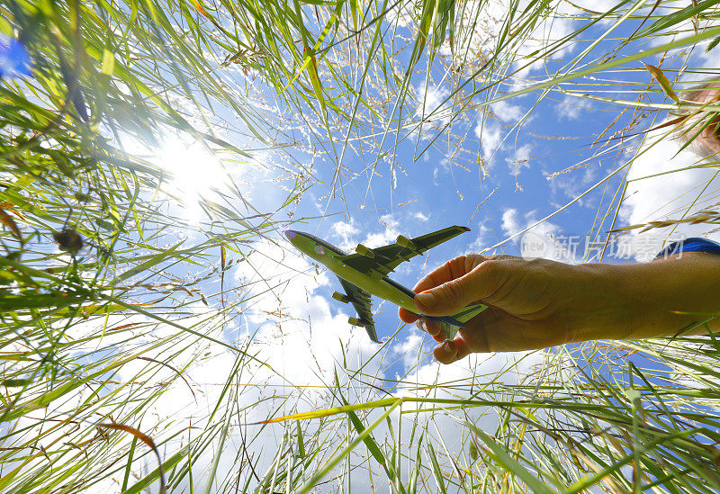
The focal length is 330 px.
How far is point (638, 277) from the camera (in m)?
0.211
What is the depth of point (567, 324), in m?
0.223
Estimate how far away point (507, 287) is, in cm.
21.4
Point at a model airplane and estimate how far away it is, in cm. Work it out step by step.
Position in the image: (375, 273)
Edges: (285, 236), (485, 306)
Apparent size = sqrt((485 - 285)^2 + (306 - 236)^2) = 212 px
Real size ≈ 16.0 cm
Distance = focal length * real size / apparent size = 330 * 16.0 / 212 = 24.9 cm
